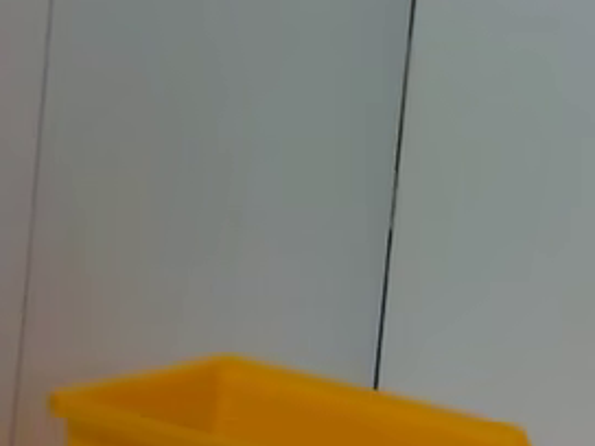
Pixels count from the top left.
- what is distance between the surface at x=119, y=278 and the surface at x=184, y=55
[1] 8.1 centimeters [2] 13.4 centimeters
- 2
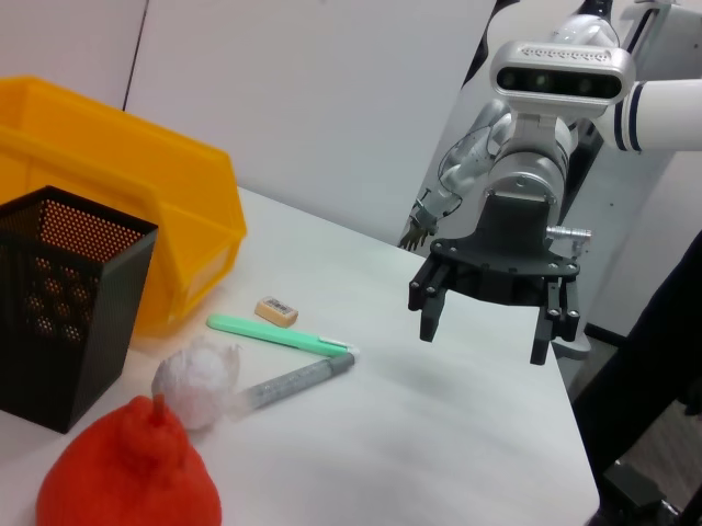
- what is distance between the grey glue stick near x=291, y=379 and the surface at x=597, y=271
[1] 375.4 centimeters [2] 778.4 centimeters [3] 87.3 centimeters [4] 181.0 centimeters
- 4
